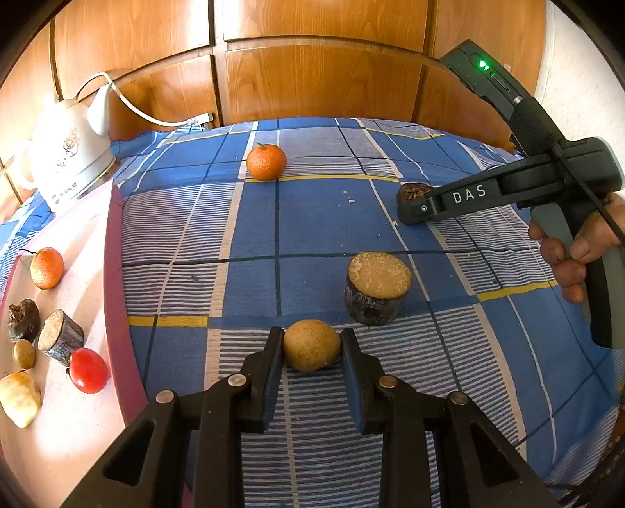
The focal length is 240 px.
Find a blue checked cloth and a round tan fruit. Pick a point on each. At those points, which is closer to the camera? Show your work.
Blue checked cloth: at (226, 256), depth ≈ 16.1 cm
Round tan fruit: at (311, 342), depth ≈ 10.3 cm
Depths: 10.3 < 16.1
Closer: round tan fruit
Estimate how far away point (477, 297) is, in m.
0.14
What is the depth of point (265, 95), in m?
0.34
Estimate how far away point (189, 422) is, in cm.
5.9
